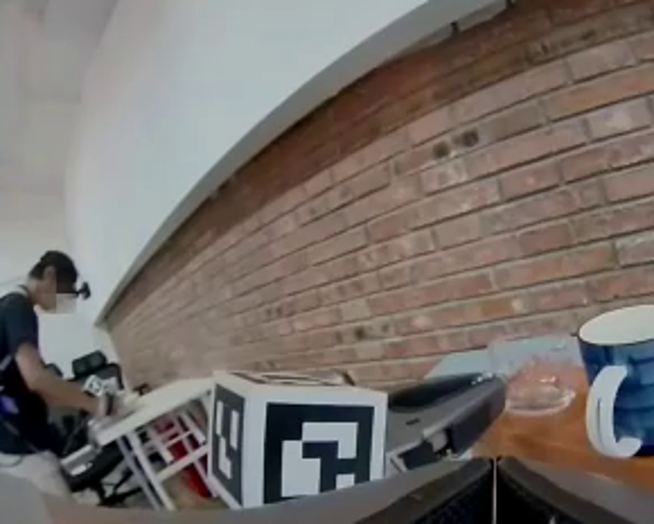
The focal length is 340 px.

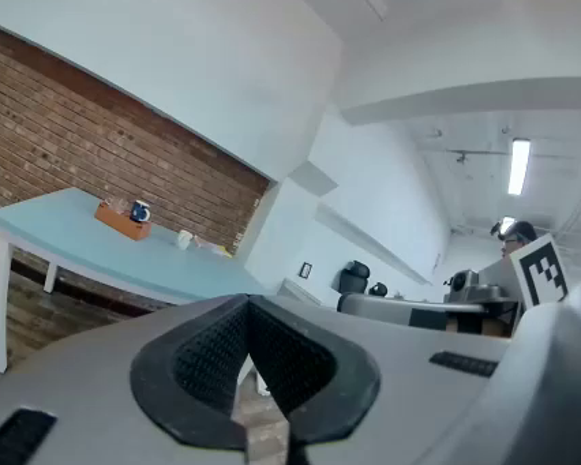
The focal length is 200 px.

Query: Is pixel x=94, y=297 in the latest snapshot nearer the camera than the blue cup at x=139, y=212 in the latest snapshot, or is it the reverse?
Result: blue cup at x=139, y=212 in the latest snapshot
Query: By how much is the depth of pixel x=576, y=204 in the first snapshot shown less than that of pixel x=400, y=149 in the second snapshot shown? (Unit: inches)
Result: 83.6
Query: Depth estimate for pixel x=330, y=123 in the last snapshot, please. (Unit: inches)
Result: 56.8
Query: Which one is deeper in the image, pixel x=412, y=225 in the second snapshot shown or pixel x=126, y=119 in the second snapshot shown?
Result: pixel x=412, y=225 in the second snapshot shown
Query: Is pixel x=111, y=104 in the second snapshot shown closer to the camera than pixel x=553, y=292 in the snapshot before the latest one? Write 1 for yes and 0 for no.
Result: 0
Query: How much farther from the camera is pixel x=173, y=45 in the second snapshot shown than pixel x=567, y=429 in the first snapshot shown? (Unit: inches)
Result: 23.5
